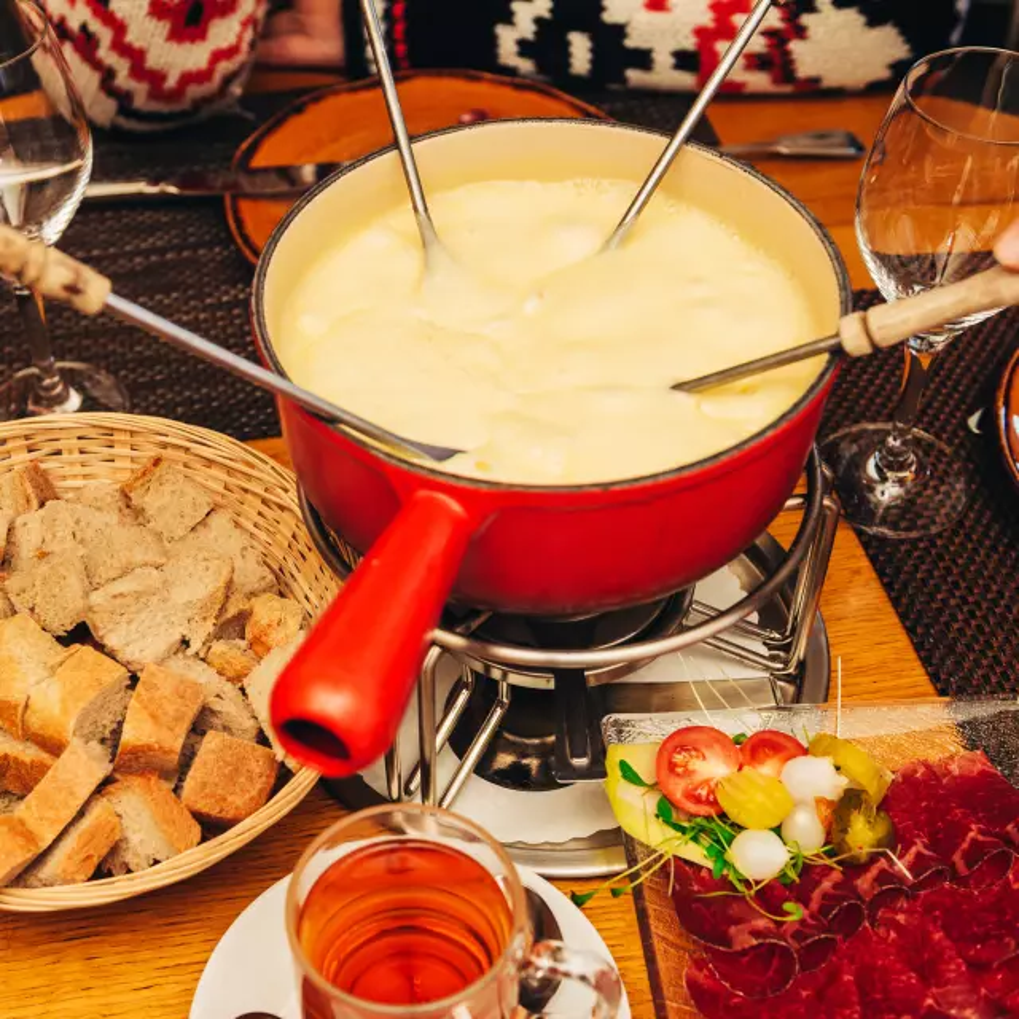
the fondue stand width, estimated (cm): 21
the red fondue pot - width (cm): 25
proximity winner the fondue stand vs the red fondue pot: red fondue pot
